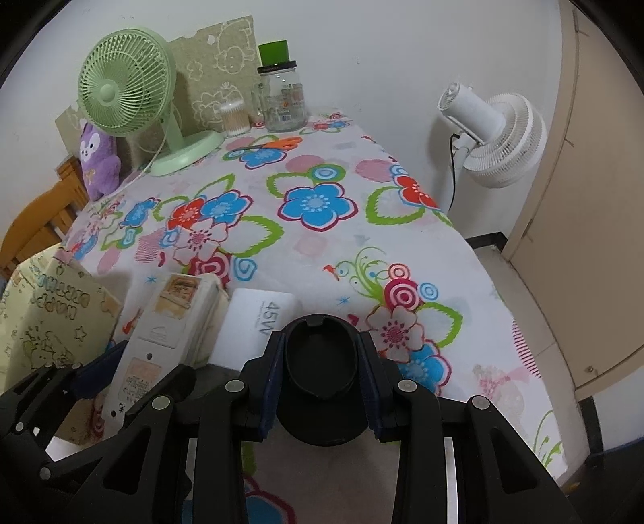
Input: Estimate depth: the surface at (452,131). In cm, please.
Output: That's 58.0 cm.
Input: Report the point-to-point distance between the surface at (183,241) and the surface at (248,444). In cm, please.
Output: It's about 21.1 cm.
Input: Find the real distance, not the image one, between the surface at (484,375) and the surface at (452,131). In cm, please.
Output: Approximately 73.8 cm.
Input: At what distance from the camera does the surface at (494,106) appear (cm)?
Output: Roughly 39.2 cm from the viewpoint.
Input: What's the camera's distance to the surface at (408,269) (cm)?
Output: Somewhere near 18.7 cm.
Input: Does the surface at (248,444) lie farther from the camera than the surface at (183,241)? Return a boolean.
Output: False
